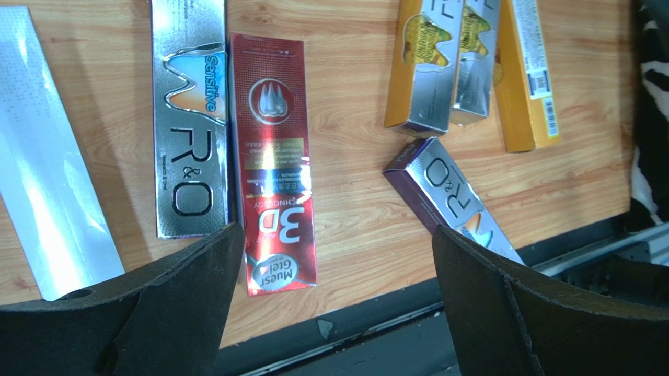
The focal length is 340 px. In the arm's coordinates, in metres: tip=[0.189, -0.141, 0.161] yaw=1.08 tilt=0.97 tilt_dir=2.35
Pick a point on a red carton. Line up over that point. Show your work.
Red carton: at (279, 208)
Going straight down, the gripper lands at: (276, 220)
Error right in the image ≈ 0.002 m
Error up in the image ≈ 0.009 m
Image right, in the arm's axes = (cos(yaw), sin(yaw)) = (cos(1.08), sin(1.08)) = (0.471, 0.882)
Image up, in the arm's axes = (-sin(yaw), cos(yaw)) = (-0.882, 0.471)
Move = error right · image right + error up · image up = 0.002 · (0.471, 0.882) + 0.009 · (-0.882, 0.471) = (-0.007, 0.006) m
Goal = tip + move = (0.189, -0.141) + (-0.007, 0.006) = (0.182, -0.135) m
Distance to move = √((-0.007)² + 0.006²) = 0.009 m
Lined up before moving (within 0.02 m)? 0.009 < 0.02, so yes
